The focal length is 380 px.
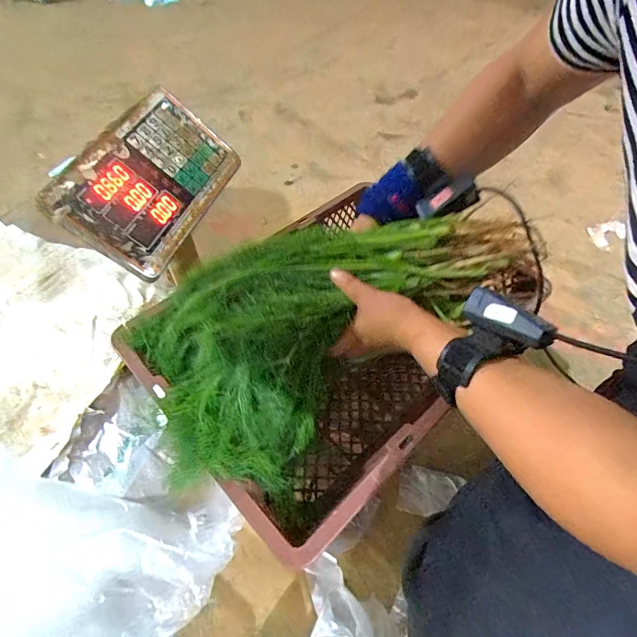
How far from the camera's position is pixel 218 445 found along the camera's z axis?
1.206 ft

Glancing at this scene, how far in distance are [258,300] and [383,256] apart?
0.14 m

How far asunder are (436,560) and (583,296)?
2.375 feet

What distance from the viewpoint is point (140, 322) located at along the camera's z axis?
0.47 m

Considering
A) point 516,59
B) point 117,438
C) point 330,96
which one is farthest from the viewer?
point 330,96

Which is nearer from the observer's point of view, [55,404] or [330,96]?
[55,404]

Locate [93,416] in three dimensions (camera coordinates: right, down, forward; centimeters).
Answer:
(-36.9, 16.1, 62.6)

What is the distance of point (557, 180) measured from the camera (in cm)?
111.7

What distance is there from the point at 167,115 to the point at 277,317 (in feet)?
1.13

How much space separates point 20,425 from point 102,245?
38.2 cm

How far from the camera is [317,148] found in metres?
1.20

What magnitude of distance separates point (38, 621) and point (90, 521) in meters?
0.11

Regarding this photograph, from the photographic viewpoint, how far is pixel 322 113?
1.39 m

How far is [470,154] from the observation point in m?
0.43

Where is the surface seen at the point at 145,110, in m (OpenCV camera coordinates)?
(-0.225, -0.271, 0.498)

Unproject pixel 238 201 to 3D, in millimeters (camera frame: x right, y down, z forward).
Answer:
(-203, -297, 972)

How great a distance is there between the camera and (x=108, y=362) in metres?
0.69

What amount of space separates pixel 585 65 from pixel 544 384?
0.25 m

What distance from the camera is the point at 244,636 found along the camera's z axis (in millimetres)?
453

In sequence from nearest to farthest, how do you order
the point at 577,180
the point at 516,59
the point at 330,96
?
1. the point at 516,59
2. the point at 577,180
3. the point at 330,96

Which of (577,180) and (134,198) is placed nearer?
(134,198)

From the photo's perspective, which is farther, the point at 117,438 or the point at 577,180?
the point at 577,180

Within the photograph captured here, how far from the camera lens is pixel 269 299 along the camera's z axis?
39.4 cm
